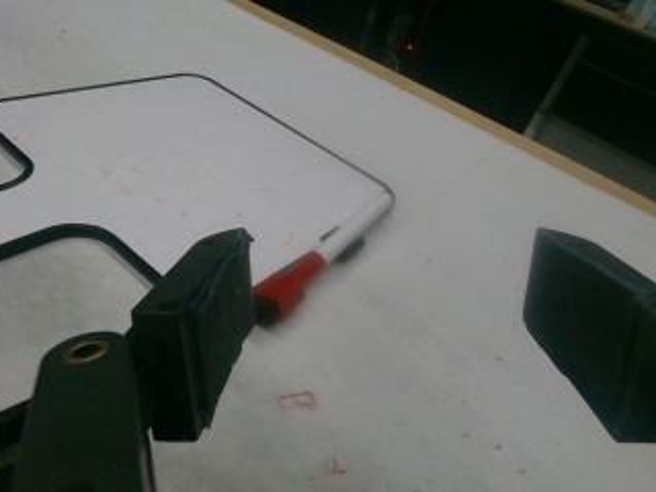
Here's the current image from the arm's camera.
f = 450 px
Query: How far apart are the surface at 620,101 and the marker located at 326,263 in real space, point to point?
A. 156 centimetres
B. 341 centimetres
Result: A. 156 centimetres
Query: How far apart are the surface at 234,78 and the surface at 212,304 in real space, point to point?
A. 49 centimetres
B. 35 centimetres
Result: B. 35 centimetres
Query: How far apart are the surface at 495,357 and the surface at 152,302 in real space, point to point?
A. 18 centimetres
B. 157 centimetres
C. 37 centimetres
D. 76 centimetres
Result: A. 18 centimetres
